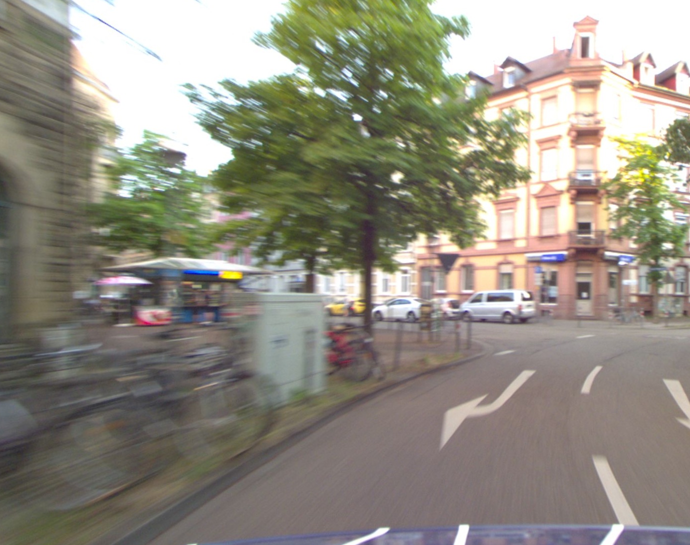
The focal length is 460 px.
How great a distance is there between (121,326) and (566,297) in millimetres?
23217

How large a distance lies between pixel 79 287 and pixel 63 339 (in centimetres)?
155

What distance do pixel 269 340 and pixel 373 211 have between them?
4278 millimetres

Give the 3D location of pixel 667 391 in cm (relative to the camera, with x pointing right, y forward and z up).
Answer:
(565, 680, -209)

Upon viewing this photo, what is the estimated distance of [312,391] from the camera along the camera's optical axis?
23.3ft

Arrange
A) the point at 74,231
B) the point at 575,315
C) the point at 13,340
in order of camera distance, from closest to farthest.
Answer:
the point at 13,340, the point at 74,231, the point at 575,315

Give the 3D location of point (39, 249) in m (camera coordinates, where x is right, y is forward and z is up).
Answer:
(-4.55, 8.73, 0.33)

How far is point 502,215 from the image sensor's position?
101ft

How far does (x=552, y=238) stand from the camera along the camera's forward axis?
27.1 m

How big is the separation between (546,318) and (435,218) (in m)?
14.1

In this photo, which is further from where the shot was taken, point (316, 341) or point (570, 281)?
point (570, 281)

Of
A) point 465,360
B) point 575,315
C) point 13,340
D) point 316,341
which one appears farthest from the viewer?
point 575,315

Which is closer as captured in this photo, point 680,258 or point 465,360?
point 465,360

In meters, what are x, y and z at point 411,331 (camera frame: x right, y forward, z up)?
(3.20, 20.56, -2.66)

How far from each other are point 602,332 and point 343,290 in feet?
96.6

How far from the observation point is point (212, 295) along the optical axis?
24416 mm

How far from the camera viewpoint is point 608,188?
22.7 metres

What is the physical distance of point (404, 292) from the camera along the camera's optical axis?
38.5 metres

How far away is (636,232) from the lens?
70.8 ft

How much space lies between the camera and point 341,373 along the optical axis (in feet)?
26.4

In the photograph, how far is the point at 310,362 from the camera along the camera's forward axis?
6.80 metres

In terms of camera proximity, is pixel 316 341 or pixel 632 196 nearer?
pixel 316 341

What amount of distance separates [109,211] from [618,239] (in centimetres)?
2667
